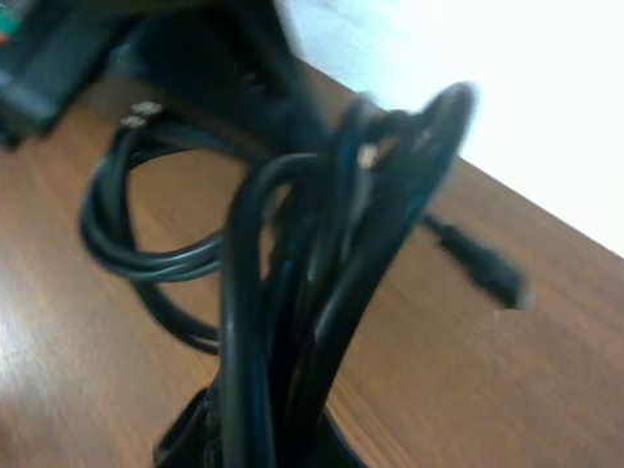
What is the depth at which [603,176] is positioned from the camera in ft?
1.76

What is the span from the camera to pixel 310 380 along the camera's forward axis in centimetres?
7.6

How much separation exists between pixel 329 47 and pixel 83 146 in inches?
17.92

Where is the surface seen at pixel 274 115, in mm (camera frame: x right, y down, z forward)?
(-10, -33, 115)

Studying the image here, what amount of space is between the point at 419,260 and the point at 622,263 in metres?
0.25

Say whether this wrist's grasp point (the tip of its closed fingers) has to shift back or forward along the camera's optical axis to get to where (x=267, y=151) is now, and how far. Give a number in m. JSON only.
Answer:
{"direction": "forward", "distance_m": 0.023}

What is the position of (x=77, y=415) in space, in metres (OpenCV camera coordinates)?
(-0.229, 0.178, 0.392)

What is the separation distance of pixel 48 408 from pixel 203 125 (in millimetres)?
420

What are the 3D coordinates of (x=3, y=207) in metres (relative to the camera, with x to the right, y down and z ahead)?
(-0.431, -0.037, 0.548)

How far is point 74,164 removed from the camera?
0.61 meters

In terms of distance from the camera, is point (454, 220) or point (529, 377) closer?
point (529, 377)

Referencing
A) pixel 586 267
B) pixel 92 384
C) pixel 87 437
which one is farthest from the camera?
pixel 586 267

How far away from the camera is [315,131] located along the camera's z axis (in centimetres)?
12.7

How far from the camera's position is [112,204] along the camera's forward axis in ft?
0.51

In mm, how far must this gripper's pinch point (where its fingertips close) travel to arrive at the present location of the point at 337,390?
358

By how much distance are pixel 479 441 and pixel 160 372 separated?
0.32 metres

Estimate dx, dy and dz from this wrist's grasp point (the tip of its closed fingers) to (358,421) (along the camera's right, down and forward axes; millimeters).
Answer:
(53, 146, 317)

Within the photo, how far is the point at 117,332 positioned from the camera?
44.9 cm

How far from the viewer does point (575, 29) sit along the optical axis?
482mm

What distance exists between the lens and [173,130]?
0.13 m

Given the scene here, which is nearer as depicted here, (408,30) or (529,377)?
(529,377)

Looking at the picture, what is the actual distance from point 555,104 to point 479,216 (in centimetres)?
16.0

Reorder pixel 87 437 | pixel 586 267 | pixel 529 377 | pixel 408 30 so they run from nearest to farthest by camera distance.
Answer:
pixel 87 437
pixel 529 377
pixel 586 267
pixel 408 30

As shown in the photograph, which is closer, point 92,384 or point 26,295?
point 92,384

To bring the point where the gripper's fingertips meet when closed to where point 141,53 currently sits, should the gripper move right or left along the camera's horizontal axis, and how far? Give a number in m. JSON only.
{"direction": "left", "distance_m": 0.026}

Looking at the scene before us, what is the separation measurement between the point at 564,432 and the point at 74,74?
1.637ft

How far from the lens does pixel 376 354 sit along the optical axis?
457 mm
